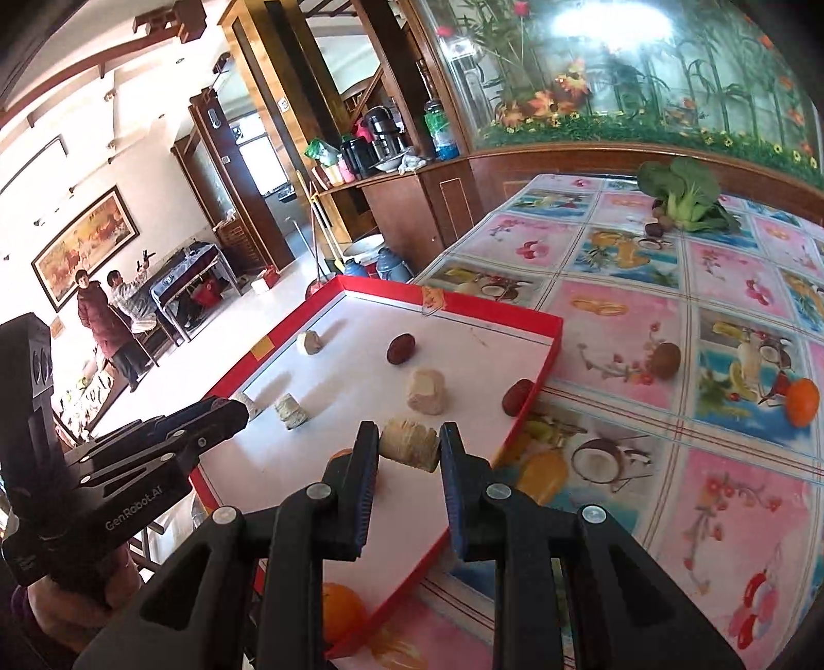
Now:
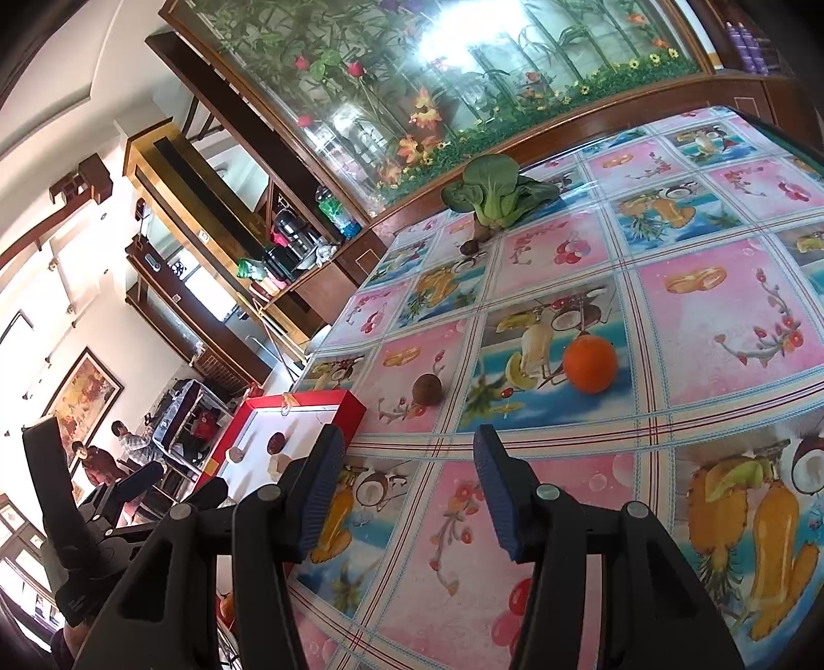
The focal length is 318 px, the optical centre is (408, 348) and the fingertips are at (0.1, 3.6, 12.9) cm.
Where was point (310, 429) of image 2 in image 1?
[464, 346]
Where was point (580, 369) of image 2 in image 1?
[809, 406]
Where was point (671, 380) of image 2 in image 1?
out of view
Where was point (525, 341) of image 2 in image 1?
[740, 354]
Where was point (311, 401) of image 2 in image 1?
[477, 311]
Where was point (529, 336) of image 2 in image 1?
[743, 351]
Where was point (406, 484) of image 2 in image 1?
[650, 464]
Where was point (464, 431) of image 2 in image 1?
[705, 420]
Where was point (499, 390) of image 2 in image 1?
[728, 391]
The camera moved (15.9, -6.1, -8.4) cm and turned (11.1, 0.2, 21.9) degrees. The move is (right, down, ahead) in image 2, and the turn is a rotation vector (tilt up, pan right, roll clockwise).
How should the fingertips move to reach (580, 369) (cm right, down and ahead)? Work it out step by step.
Match in image 1: (809, 406)
Lens distortion: too large to triangulate
Depth by eye: about 15.5 cm
Right of the camera: about 9.3 cm
Down from the camera: about 1.2 cm
From the fingertips = (right, down, depth) - fingertips = (9.3, 1.2, 15.5) - (0.1, 3.6, 12.9) = (9.2, -2.4, 2.6) cm
Is that point where the fingertips would close? no
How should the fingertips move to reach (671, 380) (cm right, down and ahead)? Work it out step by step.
Match in image 1: out of view, so can't triangulate
Depth by eye: about 13.1 cm
Right of the camera: about 14.6 cm
Down from the camera: about 1.8 cm
From the fingertips = (right, down, depth) - fingertips = (14.6, 1.8, 13.1) - (0.1, 3.6, 12.9) = (14.5, -1.8, 0.2) cm
Is that point where the fingertips would close? no
